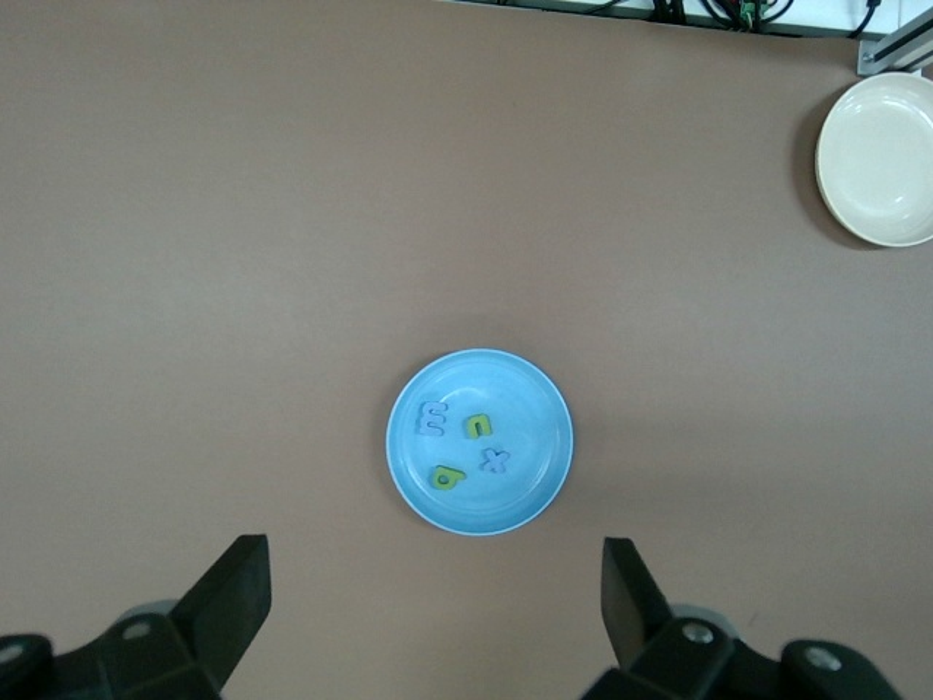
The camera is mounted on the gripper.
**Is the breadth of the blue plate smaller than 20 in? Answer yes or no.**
Yes.

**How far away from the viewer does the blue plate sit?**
24.3 in from the camera.

